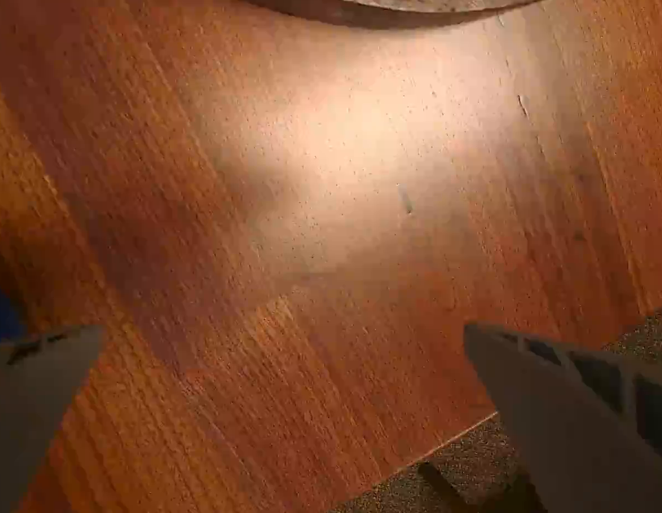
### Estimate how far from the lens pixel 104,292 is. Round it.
10 in

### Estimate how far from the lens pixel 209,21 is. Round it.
9 in

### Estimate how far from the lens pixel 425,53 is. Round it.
10 in

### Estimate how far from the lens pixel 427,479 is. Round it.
48 in

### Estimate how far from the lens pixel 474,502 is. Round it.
51 in

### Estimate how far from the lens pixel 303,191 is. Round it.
10 in

